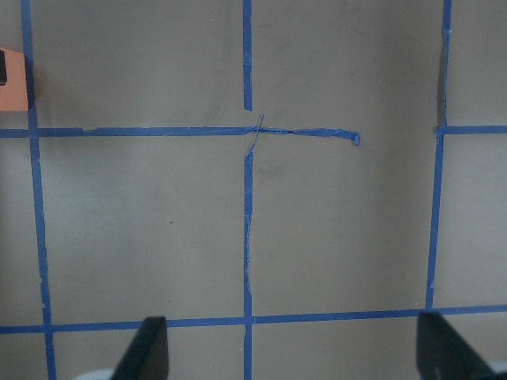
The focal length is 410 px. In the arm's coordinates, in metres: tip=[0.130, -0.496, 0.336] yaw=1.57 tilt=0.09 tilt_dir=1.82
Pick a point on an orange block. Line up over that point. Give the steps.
Orange block: at (8, 97)
Where the gripper would land: (245, 202)
Offset right in the image ~ -0.243 m
Offset up in the image ~ 0.124 m
Image right, in the arm's axes = (cos(yaw), sin(yaw)) = (cos(1.57), sin(1.57)) = (0.001, 1.000)
Image up, in the arm's axes = (-sin(yaw), cos(yaw)) = (-1.000, 0.001)
Move = offset right * image right + offset up * image up = -0.243 * (0.001, 1.000) + 0.124 * (-1.000, 0.001) = (-0.124, -0.243) m
Goal = tip + move = (0.130, -0.496) + (-0.124, -0.243) = (0.006, -0.739) m
Length of the move = sqrt((-0.124)**2 + (-0.243)**2) = 0.273 m
Lined up before moving (within 0.02 m)? 0.273 >= 0.02, so no
